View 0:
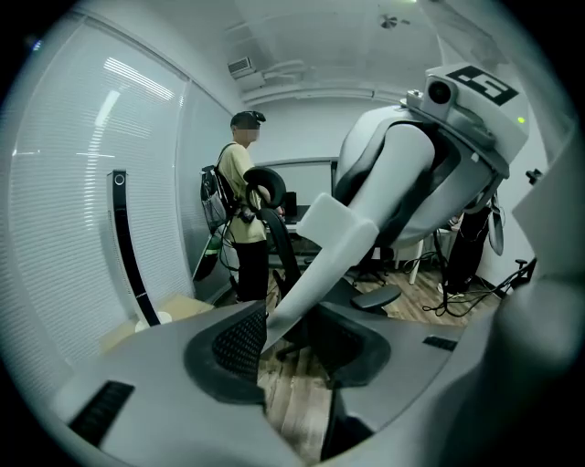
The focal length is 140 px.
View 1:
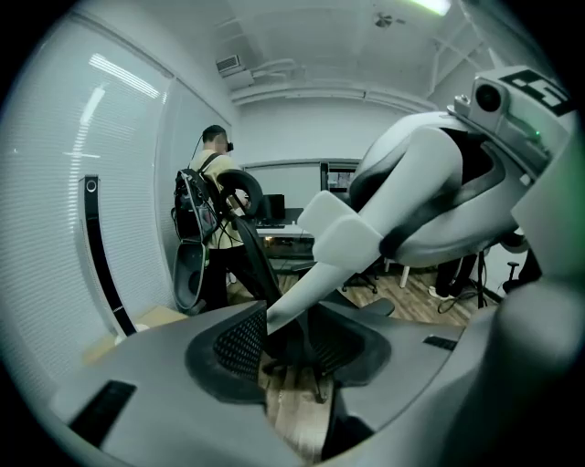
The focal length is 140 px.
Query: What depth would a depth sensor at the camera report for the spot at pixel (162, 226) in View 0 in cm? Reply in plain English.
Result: Estimated at 83.2 centimetres.
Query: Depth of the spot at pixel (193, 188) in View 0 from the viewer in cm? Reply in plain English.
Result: The camera is 112.2 centimetres from the spot at pixel (193, 188) in View 0.
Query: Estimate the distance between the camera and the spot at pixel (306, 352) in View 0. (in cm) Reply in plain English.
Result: Roughly 82.1 centimetres.
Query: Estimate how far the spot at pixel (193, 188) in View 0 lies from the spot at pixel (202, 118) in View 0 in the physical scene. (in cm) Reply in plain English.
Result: Best guess: 79.9 centimetres.
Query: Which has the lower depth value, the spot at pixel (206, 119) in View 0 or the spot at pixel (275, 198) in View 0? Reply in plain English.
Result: The spot at pixel (275, 198) in View 0 is closer.
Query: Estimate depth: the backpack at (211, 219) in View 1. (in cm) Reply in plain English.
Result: I'd estimate 77.3 centimetres.
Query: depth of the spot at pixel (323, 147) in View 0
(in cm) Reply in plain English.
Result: Its depth is about 193.9 centimetres.
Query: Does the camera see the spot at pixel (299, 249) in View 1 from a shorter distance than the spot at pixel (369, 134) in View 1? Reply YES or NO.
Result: NO
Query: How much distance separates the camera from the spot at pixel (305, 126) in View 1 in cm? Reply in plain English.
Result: 184.6 centimetres, roughly.
